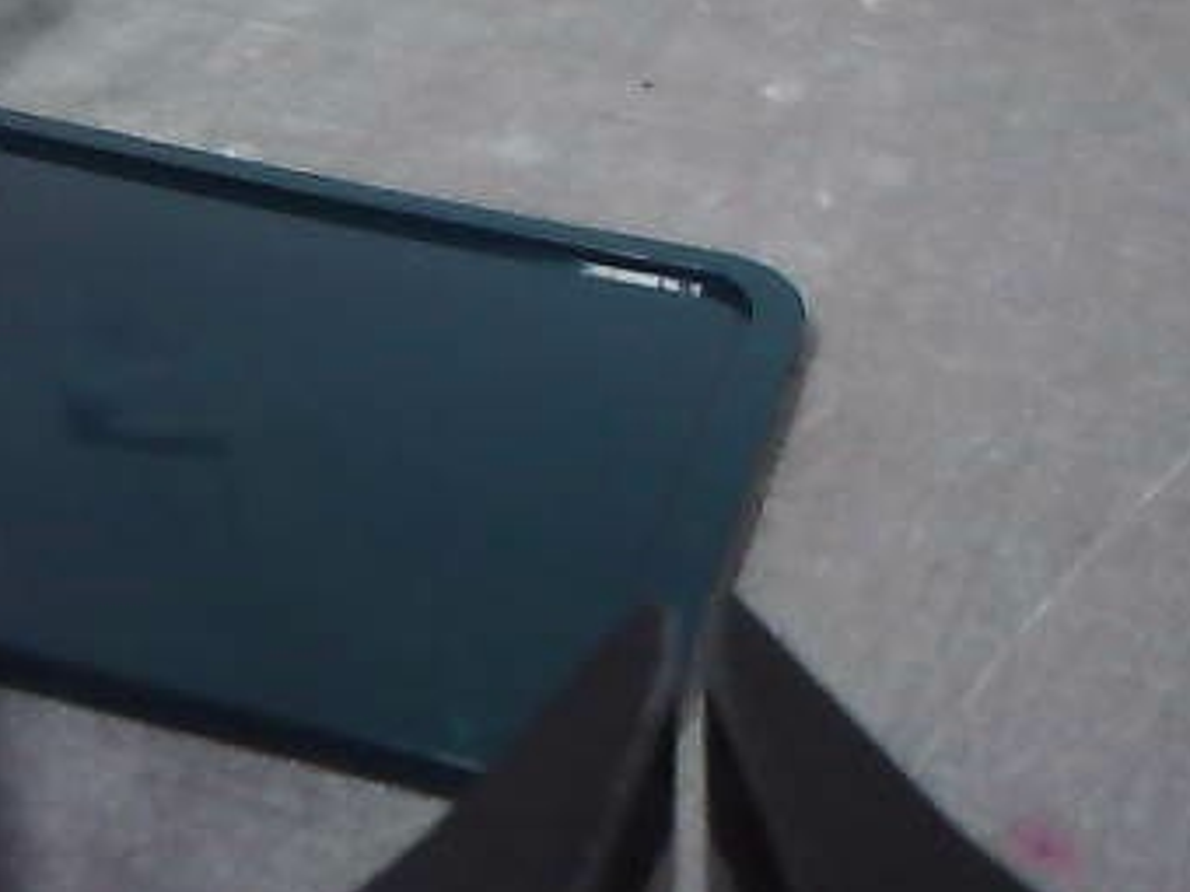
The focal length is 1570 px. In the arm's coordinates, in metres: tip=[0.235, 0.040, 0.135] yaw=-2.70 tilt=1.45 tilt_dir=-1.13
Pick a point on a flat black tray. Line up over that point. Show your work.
Flat black tray: pixel (204, 446)
Where the gripper would land: below the picture
Error right in the picture ~ -0.092 m
Error up in the picture ~ 0.170 m
Picture right, in the arm's axes = (cos(yaw), sin(yaw)) = (cos(-2.70), sin(-2.70)) = (-0.904, -0.427)
Picture up, in the arm's axes = (-sin(yaw), cos(yaw)) = (0.427, -0.904)
Move = error right * picture right + error up * picture up = -0.092 * (-0.904, -0.427) + 0.170 * (0.427, -0.904) = (0.156, -0.114) m
Target = tip + move = (0.235, 0.040) + (0.156, -0.114) = (0.391, -0.074) m
Length of the move = sqrt(0.156**2 + (-0.114)**2) = 0.193 m
Lined up already (within 0.02 m)? 0.193 >= 0.02, so no
